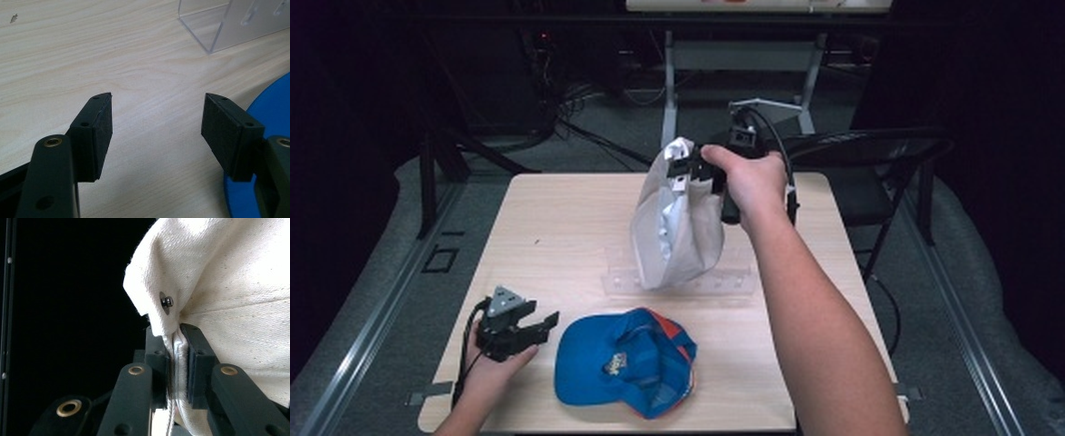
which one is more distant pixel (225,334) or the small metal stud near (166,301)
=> pixel (225,334)
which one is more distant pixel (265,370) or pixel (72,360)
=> pixel (72,360)
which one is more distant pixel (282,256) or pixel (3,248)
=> pixel (3,248)
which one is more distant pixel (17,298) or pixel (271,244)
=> pixel (17,298)
